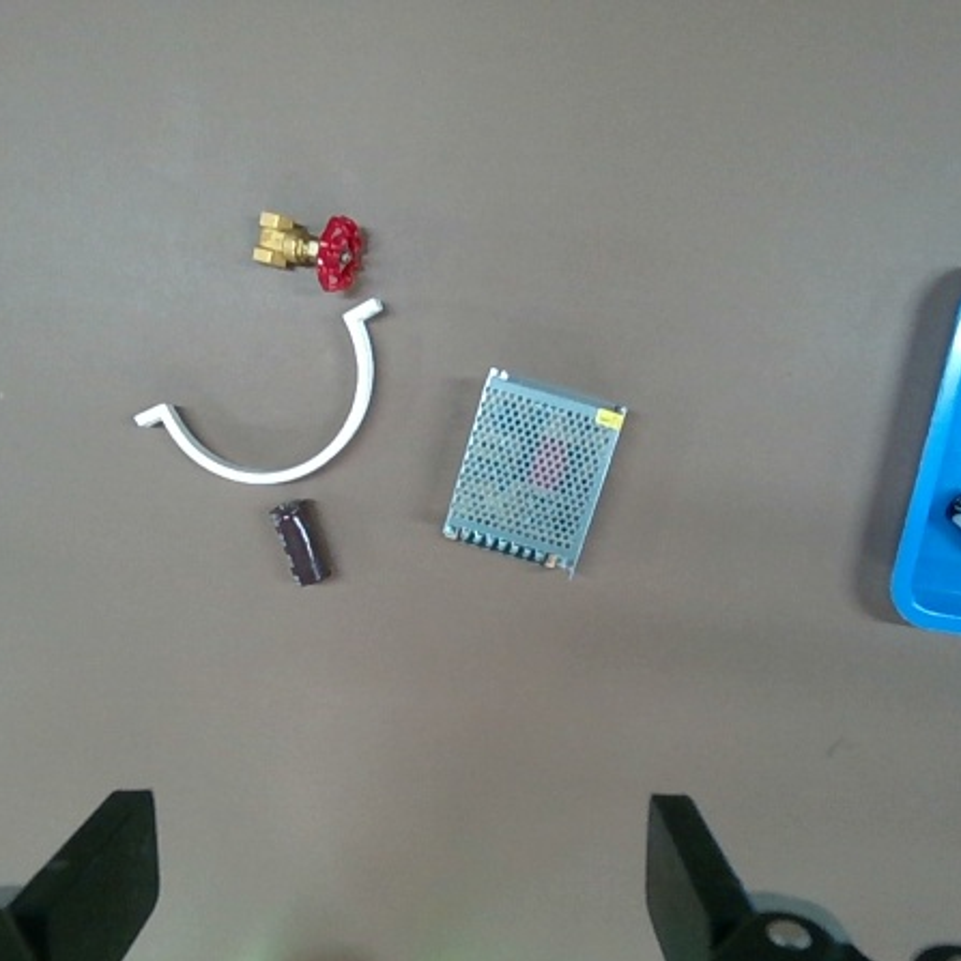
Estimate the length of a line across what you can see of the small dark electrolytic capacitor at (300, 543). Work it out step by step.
Physical size ≈ 6.3 cm
Edges: (288, 502), (311, 582)
Apparent size = √((311 − 288)² + (582 − 502)²) = 83 px
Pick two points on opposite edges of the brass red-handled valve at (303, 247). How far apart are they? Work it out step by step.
Physical size ≈ 7.3 cm
Edges: (259, 239), (360, 258)
Apparent size = √((360 − 259)² + (258 − 239)²) = 103 px
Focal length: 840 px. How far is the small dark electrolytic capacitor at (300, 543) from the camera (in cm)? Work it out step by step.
Distance from the camera = focal length × physical size / apparent size = 840 × 6.3 / 83 = 63.8 cm
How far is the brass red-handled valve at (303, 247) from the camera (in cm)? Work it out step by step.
Distance from the camera = focal length × physical size / apparent size = 840 × 7.3 / 103 = 59.5 cm
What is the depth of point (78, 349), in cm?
62.4
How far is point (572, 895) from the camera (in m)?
0.693
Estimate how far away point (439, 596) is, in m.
0.649
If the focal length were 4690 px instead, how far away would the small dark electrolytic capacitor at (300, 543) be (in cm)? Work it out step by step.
Distance from the camera = focal length × physical size / apparent size = 4690 × 6.3 / 83 = 356.0 cm
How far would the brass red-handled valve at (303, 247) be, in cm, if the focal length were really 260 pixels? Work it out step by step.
Distance from the camera = focal length × physical size / apparent size = 260 × 7.3 / 103 = 18.4 cm
